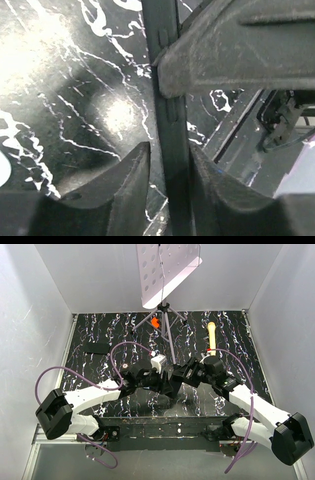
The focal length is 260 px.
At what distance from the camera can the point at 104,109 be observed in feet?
0.830

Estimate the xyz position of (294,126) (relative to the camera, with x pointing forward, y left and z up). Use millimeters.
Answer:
(397, -217, -14)

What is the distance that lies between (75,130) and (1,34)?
3.82 inches

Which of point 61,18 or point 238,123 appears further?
point 238,123

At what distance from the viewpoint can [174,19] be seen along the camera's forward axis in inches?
3.58

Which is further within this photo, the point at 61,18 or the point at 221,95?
the point at 221,95

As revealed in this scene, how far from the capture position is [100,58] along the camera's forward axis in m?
0.252

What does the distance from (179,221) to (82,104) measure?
155 mm

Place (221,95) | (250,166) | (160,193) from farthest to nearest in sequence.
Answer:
(250,166)
(221,95)
(160,193)

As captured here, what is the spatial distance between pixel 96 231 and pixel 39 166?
196 mm

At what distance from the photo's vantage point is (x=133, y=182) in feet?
0.290

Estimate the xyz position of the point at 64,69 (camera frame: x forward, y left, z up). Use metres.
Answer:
(0.236, 0.083, 0.043)

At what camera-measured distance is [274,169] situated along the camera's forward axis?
1.237 feet

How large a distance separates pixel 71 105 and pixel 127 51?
79 millimetres

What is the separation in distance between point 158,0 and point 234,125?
0.278 meters

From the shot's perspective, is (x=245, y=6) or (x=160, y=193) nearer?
(x=245, y=6)

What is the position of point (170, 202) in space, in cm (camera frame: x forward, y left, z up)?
(12.3, -0.6, -4.0)

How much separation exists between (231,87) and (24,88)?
18.8 cm

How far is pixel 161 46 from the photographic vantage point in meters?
0.094

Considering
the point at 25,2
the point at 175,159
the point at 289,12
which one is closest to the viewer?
the point at 289,12

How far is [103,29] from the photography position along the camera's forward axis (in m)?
0.254

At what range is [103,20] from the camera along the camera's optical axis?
25.4cm

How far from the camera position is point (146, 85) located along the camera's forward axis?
0.275 metres
